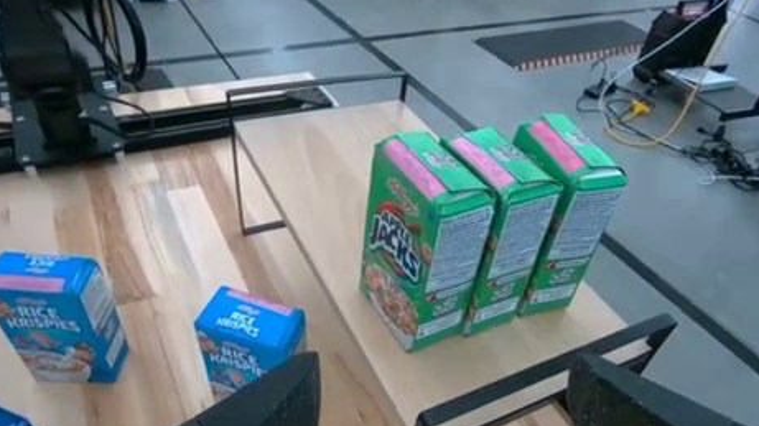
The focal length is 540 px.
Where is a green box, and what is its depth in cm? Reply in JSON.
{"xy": [526, 186], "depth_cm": 30.3}
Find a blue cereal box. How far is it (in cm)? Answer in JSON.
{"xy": [46, 291], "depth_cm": 40.0}
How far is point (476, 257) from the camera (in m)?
0.323
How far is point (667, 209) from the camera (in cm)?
232.0
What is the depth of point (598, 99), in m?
3.009
